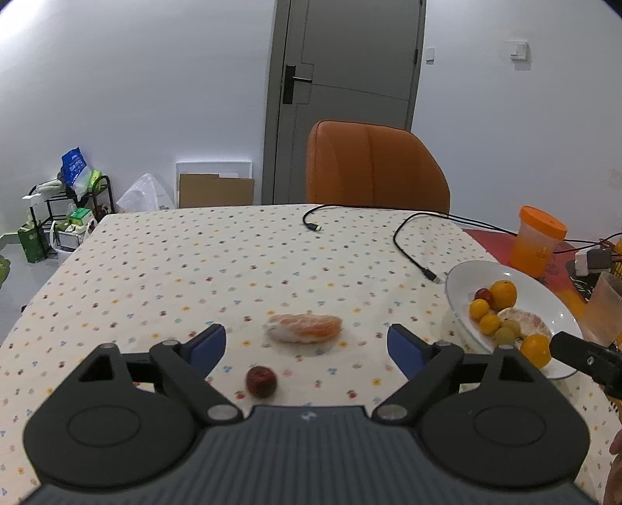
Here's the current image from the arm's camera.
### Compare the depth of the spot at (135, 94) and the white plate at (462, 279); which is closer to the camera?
the white plate at (462, 279)

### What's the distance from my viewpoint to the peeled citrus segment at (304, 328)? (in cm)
25.5 centimeters

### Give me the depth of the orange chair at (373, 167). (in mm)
731 millimeters

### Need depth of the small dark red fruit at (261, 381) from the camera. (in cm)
20.2 centimeters

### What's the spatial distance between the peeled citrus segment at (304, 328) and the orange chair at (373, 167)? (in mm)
594 millimeters

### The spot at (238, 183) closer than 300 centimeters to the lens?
yes

